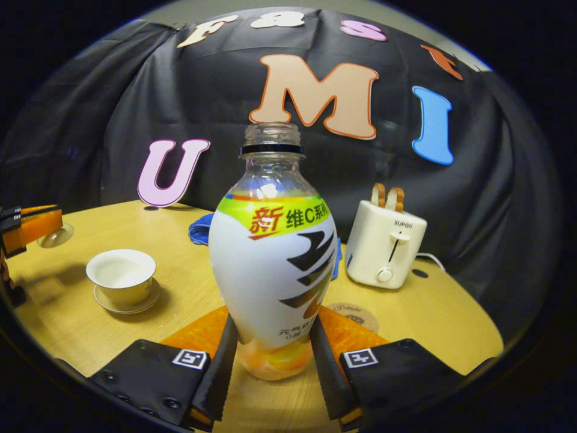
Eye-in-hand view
Quick one: depth of point (384, 319) in mm? Digits only.
Answer:
246
Depth to point (188, 128), please. Answer in mm. Digits only.
Answer:
624
Estimate the distance from the camera to point (243, 171). Answer in mm. Digits only.
Answer:
640
Estimate the distance from the camera to point (202, 87). Answer in mm. Digits only.
Answer:
553
What's the range from the camera to point (214, 92) in mm? Digits only.
Answer:
554
Point (293, 230) and point (253, 116): how much farther off is the second one in mm? Digits only.
Answer:
457
